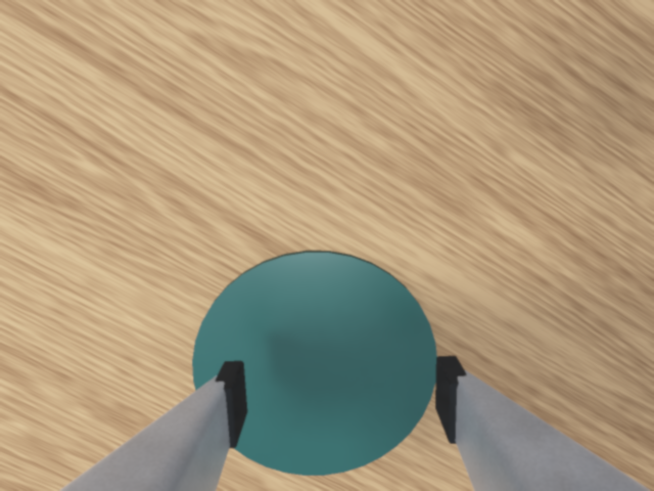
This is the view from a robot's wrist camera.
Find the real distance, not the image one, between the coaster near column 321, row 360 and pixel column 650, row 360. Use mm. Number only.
147

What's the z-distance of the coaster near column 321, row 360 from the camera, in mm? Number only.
190

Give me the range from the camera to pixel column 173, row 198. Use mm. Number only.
176

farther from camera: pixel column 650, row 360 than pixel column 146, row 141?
Yes

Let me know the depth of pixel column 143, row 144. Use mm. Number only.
171

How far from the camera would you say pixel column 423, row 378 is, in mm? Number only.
194

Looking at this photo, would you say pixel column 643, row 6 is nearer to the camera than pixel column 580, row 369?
Yes

